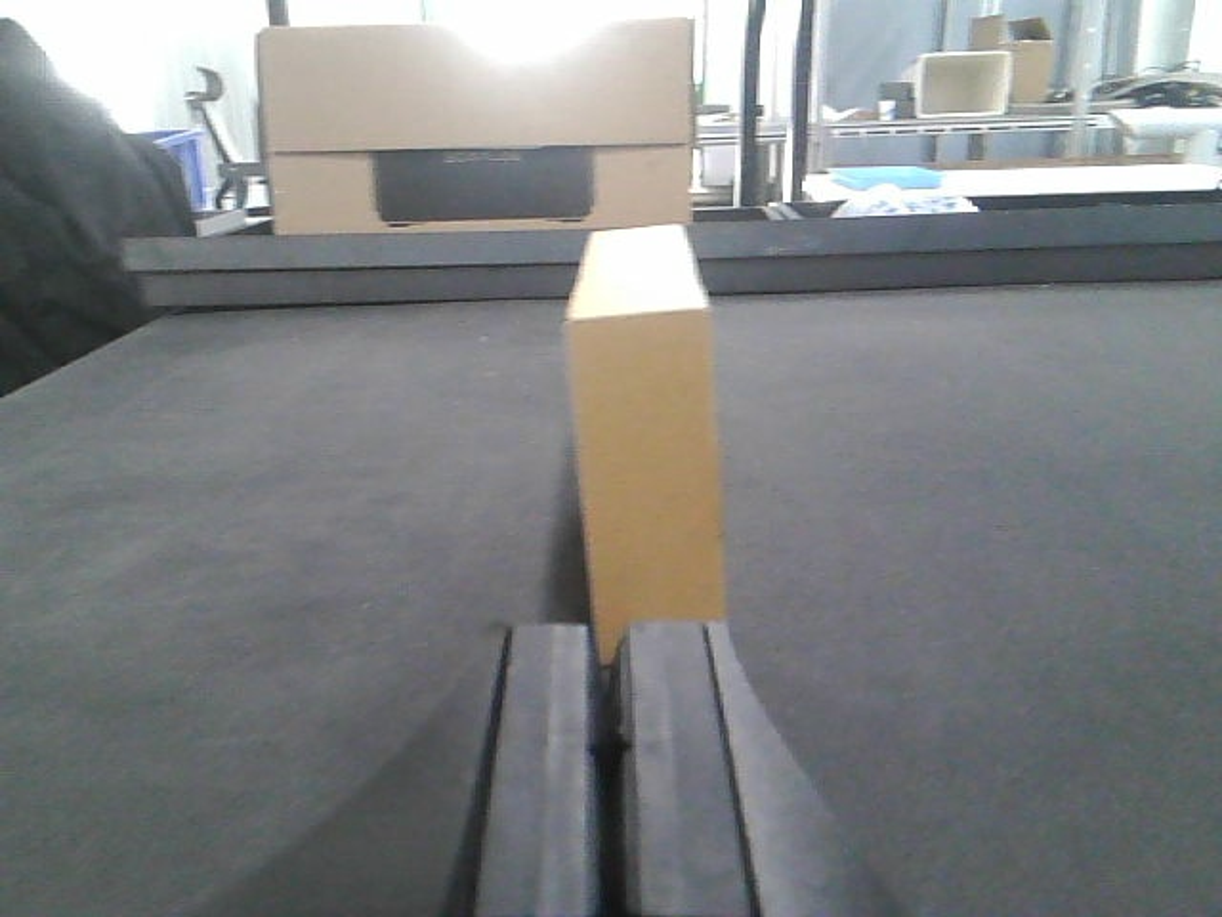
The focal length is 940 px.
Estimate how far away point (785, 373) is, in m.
0.768
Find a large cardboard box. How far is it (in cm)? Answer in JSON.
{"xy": [480, 125], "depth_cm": 118.4}
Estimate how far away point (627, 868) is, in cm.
8.4
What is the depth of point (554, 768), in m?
0.092
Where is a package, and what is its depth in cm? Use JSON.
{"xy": [648, 440], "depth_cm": 33.1}
